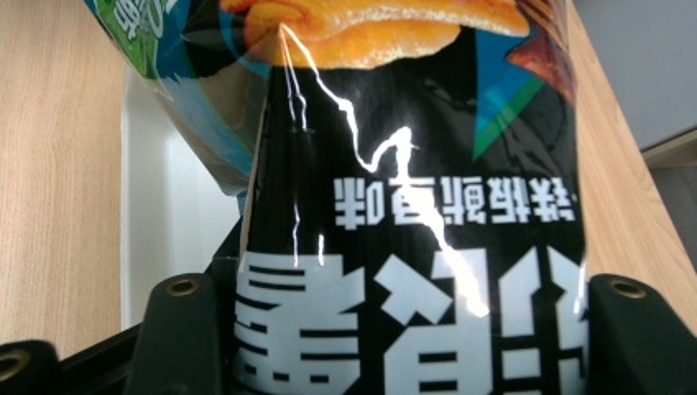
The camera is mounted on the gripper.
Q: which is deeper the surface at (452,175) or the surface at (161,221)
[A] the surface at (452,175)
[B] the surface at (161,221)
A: [B] the surface at (161,221)
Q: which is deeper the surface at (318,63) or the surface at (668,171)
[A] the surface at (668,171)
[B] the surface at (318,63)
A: [A] the surface at (668,171)
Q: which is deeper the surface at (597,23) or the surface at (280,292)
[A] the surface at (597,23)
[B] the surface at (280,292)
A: [A] the surface at (597,23)
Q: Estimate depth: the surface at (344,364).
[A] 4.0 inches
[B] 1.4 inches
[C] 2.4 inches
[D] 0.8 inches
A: [C] 2.4 inches
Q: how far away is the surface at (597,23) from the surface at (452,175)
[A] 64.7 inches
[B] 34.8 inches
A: [A] 64.7 inches
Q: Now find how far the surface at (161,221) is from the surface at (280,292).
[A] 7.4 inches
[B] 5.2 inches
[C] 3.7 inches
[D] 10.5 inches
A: [A] 7.4 inches
